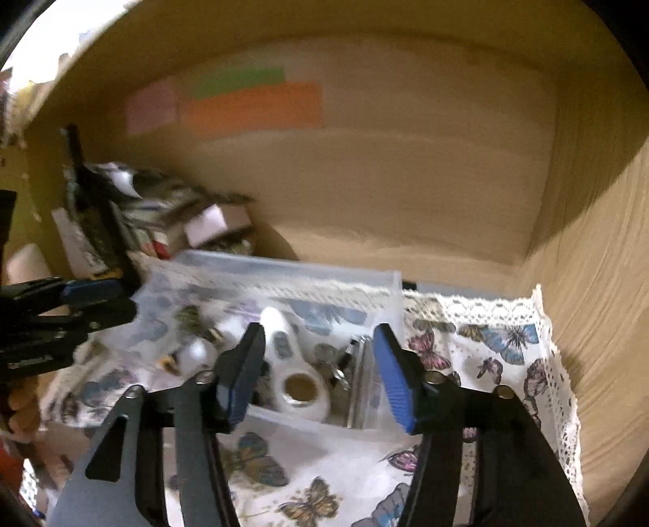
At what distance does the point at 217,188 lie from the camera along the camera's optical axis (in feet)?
1.188

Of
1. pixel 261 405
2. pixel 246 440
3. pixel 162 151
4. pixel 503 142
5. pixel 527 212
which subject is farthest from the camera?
pixel 162 151

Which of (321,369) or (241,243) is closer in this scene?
(321,369)

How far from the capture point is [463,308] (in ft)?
0.900

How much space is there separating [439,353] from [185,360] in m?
0.257

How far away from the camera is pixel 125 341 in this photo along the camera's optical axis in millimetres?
242

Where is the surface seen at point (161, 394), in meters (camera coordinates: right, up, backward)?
(-0.057, -0.045, -0.069)

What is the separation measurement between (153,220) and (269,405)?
267 millimetres

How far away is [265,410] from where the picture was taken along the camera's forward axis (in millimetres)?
129

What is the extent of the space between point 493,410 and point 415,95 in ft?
0.998

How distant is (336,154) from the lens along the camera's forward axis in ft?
0.962

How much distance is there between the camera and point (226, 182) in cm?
35.2

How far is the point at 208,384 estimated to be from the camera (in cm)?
7.4

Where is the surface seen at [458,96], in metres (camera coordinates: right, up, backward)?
(0.164, 0.202, -0.207)

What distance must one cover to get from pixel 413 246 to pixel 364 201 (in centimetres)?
9.5

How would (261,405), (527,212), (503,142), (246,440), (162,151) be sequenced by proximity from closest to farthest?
(246,440)
(261,405)
(503,142)
(527,212)
(162,151)

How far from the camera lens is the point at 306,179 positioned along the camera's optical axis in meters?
0.323

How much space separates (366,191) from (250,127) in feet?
0.597

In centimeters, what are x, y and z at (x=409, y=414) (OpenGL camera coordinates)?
(2.8, -4.5, -6.4)

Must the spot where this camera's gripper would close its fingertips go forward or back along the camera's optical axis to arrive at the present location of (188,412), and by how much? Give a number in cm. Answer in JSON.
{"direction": "back", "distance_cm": 7.0}

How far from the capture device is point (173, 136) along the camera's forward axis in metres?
0.321

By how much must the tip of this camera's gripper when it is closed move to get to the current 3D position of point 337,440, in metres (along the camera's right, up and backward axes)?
(0.014, -0.104, -0.040)

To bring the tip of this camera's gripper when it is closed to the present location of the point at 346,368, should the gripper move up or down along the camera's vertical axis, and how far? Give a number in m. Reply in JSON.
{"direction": "down", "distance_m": 0.058}

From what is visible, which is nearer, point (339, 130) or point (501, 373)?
point (501, 373)

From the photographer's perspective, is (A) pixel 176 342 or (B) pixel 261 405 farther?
(A) pixel 176 342

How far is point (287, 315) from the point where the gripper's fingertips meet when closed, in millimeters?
168

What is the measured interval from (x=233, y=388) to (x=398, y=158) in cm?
29.6
